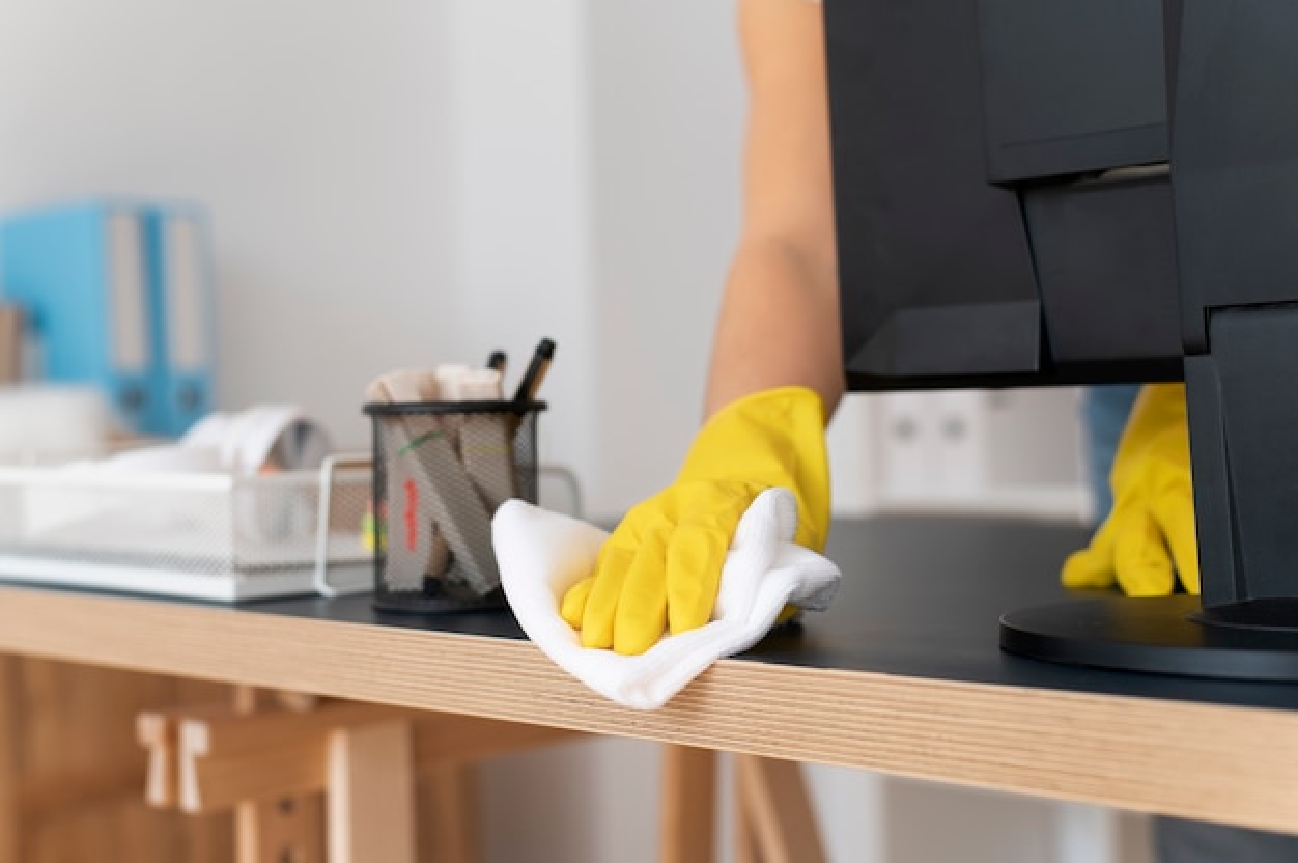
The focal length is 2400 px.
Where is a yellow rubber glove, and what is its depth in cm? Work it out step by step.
Pixel: (703, 521)
Edge pixels: (583, 646), (820, 399)
Apparent size = √((820 − 583)² + (646 − 399)²) = 342 px
Actual size ≈ 18.6 cm
Distance from the camera = focal length × actual size ÷ apparent size = 2400 × 18.6 ÷ 342 = 130.5 cm
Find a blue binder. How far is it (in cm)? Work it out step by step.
Pixel: (181, 314)
Edge pixels: (177, 204), (183, 432)
Apparent size = √((183 − 177)² + (432 − 204)²) = 228 px
Actual size ≈ 29.7 cm
Distance from the camera = focal length × actual size ÷ apparent size = 2400 × 29.7 ÷ 228 = 312.6 cm
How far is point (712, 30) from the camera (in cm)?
382.4
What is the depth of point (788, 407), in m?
1.452
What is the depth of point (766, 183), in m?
1.690
